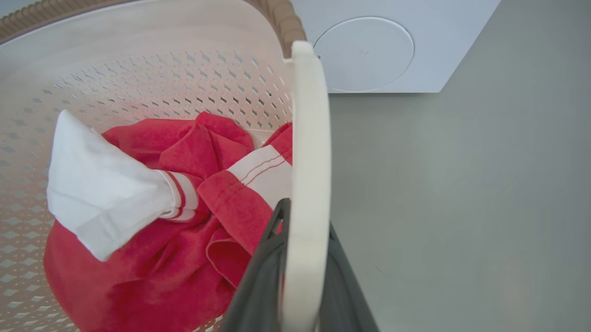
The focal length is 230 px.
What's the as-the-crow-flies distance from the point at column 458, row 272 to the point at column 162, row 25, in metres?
Approximately 0.278 m

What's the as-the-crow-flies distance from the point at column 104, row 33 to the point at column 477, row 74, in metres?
Approximately 0.300 m

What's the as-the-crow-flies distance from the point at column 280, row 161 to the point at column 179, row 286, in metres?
Approximately 0.102 m

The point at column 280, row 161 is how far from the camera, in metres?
Approximately 0.138 m

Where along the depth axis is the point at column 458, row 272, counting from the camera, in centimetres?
Approximately 18.8 cm

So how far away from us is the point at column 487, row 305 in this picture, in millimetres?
Approximately 179 mm

